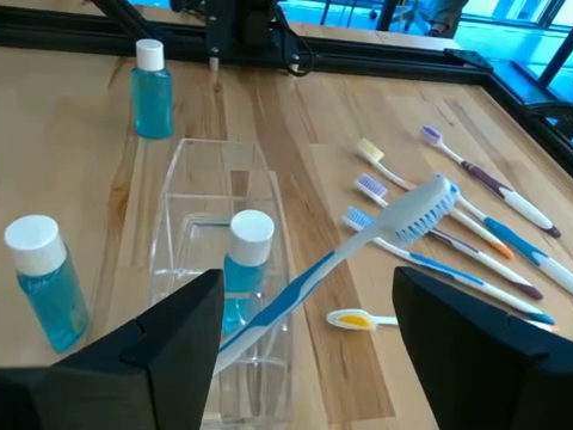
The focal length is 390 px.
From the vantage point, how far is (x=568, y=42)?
2.731 m

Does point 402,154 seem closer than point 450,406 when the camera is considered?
No

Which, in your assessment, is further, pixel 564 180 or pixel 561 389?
pixel 564 180

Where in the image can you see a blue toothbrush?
(413, 215)

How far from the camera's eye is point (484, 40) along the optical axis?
325.4cm

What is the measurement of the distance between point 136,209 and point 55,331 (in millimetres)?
124

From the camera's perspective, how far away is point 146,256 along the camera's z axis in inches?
11.25

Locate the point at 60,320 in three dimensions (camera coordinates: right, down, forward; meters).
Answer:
(-0.125, 0.058, 0.209)

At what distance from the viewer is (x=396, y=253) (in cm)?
32.4

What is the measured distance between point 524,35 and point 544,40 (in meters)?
0.180

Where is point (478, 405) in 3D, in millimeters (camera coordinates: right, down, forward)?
(35, 35, 70)

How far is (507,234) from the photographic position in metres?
0.359

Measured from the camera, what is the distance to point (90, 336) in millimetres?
238

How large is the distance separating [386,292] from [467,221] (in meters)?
0.124

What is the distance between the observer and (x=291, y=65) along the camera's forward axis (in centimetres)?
51.5

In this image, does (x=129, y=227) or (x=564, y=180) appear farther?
(x=564, y=180)

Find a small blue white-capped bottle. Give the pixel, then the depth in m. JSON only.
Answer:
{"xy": [246, 265], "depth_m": 0.201}

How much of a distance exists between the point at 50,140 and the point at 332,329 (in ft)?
0.999

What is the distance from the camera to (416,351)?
93 millimetres
